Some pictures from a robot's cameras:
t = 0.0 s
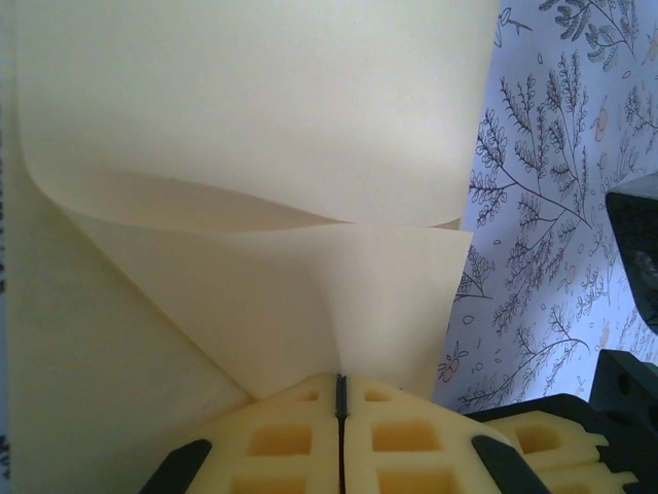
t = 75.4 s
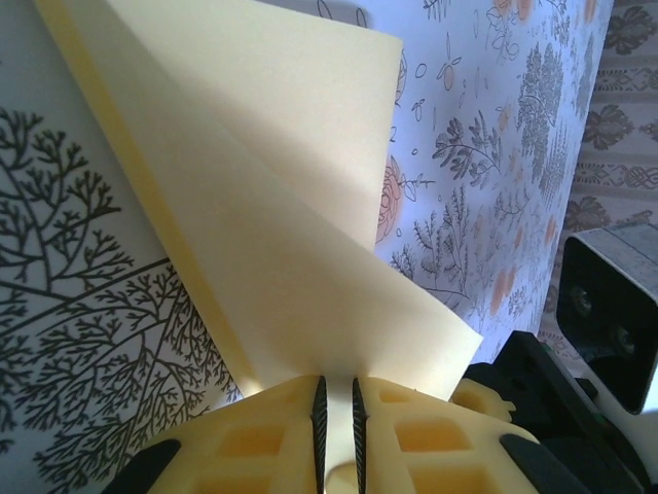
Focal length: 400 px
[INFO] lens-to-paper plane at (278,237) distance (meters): 0.083
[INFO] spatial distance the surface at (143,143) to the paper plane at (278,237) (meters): 0.031
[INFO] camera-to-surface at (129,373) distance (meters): 0.072
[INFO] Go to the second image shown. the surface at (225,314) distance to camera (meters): 0.085
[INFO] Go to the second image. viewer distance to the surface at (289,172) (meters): 0.092
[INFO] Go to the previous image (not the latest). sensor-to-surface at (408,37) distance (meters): 0.088
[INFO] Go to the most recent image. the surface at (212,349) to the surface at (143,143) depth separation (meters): 0.023
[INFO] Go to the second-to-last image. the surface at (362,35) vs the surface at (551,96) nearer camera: surface at (362,35)
